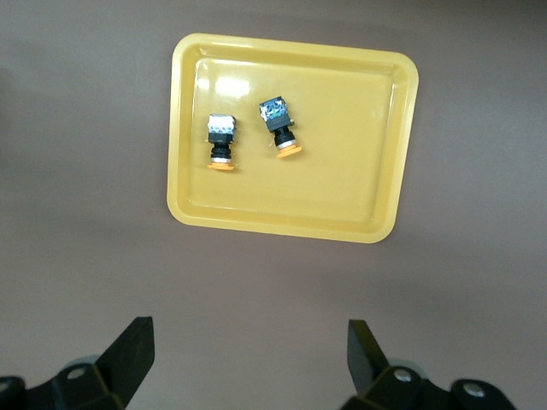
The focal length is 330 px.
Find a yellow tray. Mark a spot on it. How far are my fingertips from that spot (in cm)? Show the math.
Where the fingertips would meet: pixel (253, 326), depth ≈ 16.4 cm
Yellow tray: pixel (350, 97), depth ≈ 47.6 cm
Ahead = object depth − fingertip depth = 47.6 − 16.4 = 31.2 cm
Right of the fingertips ≈ 11.9 cm
Down from the fingertips ≈ -21.7 cm
Straight-line distance = √(ahead² + right² + down²) = √(31.2² + 11.9² + (-21.7)²) = 39.8 cm
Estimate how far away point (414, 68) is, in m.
0.443
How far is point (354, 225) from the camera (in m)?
0.509
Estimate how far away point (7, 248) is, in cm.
53.5
